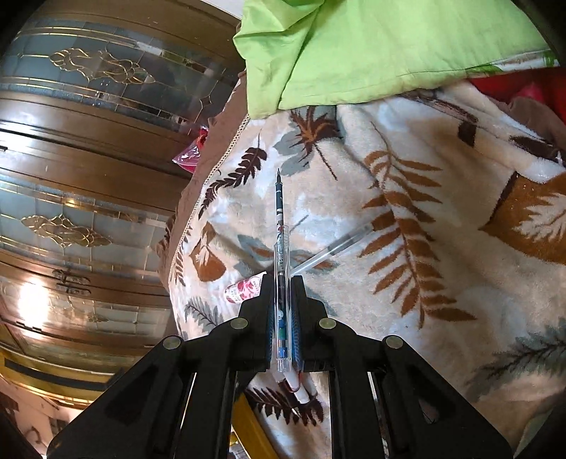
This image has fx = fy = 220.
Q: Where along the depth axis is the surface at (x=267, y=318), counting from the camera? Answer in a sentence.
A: In this image, the depth of the surface at (x=267, y=318) is roughly 8 centimetres.
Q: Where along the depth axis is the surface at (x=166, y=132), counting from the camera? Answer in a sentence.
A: In this image, the depth of the surface at (x=166, y=132) is roughly 77 centimetres.
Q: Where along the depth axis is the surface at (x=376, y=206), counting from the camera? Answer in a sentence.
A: In this image, the depth of the surface at (x=376, y=206) is roughly 18 centimetres.
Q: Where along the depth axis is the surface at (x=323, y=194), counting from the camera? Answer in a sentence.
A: In this image, the depth of the surface at (x=323, y=194) is roughly 22 centimetres.
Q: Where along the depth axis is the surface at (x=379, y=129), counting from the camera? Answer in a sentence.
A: In this image, the depth of the surface at (x=379, y=129) is roughly 18 centimetres.
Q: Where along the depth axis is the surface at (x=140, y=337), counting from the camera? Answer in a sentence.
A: In this image, the depth of the surface at (x=140, y=337) is roughly 146 centimetres.
